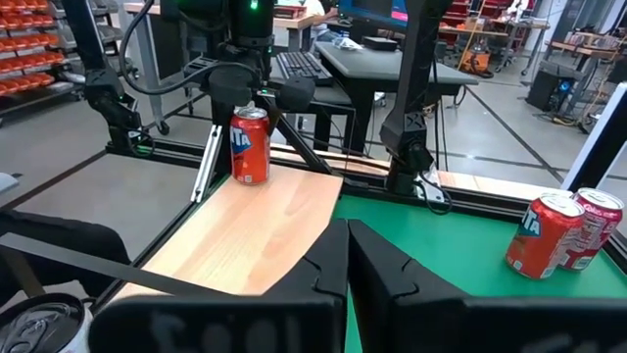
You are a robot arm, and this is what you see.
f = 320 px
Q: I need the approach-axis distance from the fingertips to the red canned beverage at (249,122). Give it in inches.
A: Something like 15.5 in.
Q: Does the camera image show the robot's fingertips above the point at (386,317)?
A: Yes.
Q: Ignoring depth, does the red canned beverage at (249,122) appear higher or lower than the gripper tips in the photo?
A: In the photo, the red canned beverage at (249,122) appears higher than the gripper tips.
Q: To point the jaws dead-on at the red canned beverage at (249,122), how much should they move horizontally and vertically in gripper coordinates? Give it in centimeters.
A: In the gripper's frame, pointing the fingers straight at the red canned beverage at (249,122) calls for a shift of 11.7 cm to the left and 3.5 cm down.
